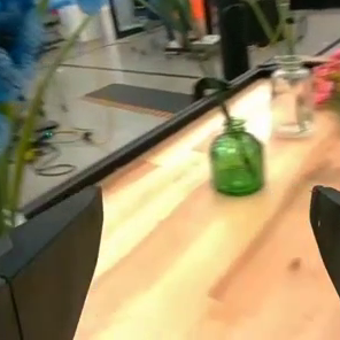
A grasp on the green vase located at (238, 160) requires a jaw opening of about 5.9 cm.
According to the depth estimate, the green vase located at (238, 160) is 41.6 cm from the camera.
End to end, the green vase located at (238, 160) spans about 8.6 cm.
